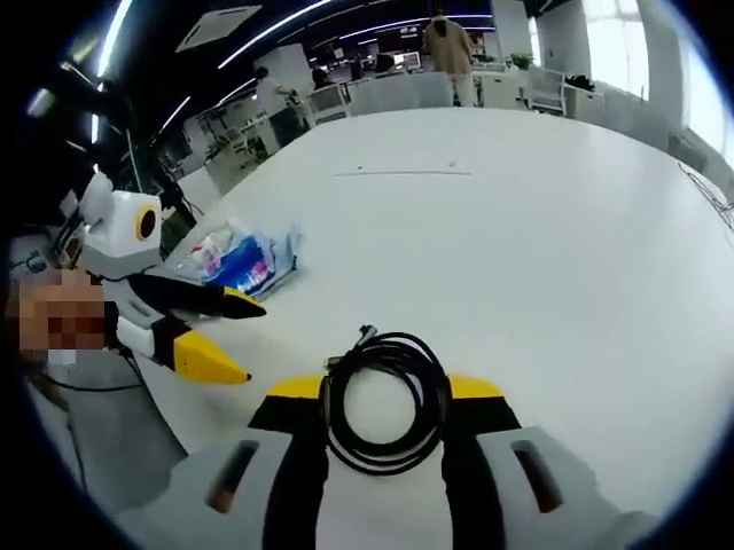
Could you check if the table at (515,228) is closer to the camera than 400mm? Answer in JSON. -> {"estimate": true}
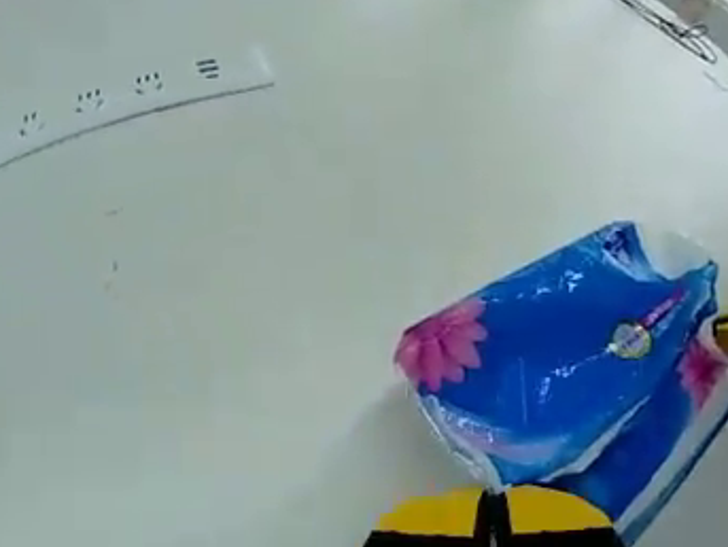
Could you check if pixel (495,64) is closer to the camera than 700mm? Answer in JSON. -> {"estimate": true}
